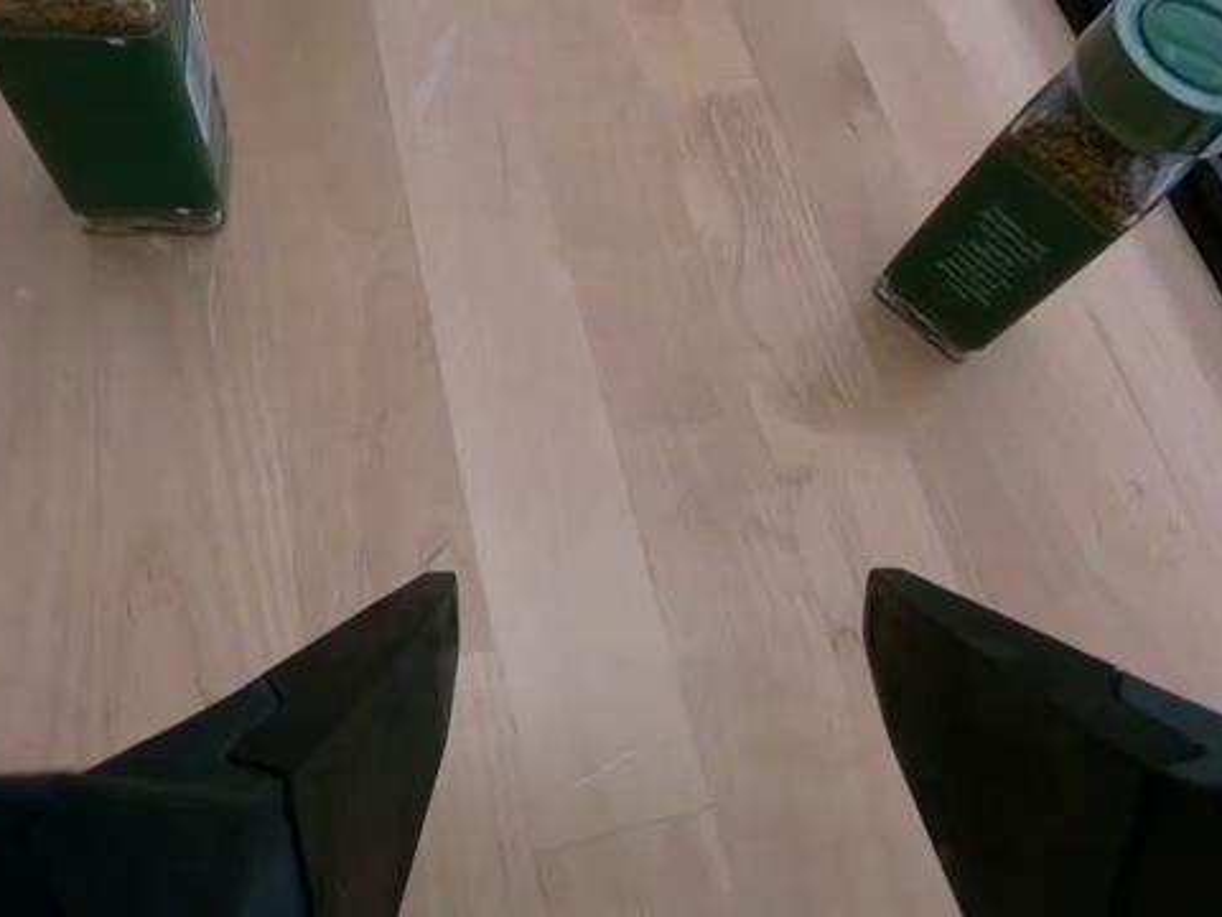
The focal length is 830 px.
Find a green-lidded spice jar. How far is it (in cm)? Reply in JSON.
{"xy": [1167, 85], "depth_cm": 18.5}
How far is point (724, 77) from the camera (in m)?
0.311
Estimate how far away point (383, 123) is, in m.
0.275
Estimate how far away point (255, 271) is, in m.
0.246
